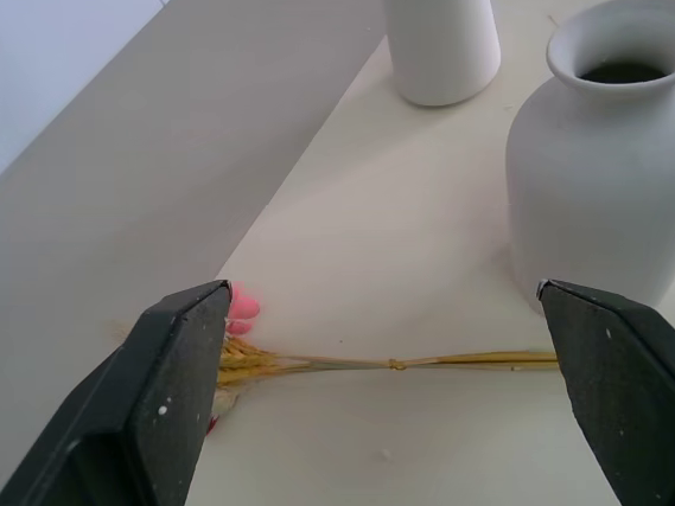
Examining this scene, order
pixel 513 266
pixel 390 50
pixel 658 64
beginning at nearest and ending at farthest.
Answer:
pixel 658 64 → pixel 513 266 → pixel 390 50

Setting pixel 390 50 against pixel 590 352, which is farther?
pixel 390 50

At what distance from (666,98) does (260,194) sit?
0.287 meters

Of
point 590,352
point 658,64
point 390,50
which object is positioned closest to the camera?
point 590,352

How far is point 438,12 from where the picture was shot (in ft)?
0.972

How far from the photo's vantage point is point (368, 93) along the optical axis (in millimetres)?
398

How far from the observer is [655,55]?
0.502 ft

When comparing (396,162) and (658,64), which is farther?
(396,162)

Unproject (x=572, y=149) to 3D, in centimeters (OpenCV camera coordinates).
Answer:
(7.9, -3.5, 15.7)

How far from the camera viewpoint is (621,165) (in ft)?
0.498

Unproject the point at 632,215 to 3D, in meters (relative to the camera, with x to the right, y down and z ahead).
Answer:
(0.104, -0.013, 0.164)

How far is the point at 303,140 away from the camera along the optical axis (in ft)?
1.300

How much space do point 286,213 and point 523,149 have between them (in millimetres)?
211

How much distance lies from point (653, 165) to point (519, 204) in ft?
0.161

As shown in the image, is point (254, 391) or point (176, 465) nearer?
point (176, 465)

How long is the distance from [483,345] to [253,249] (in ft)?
0.597

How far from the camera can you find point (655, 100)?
5.63 inches

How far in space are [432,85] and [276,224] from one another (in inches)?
5.96

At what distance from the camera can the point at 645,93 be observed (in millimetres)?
135

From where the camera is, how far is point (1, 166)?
0.562 m

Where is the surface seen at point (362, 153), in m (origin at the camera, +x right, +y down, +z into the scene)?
(0.019, -0.077, 0.362)

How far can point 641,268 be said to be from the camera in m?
0.190
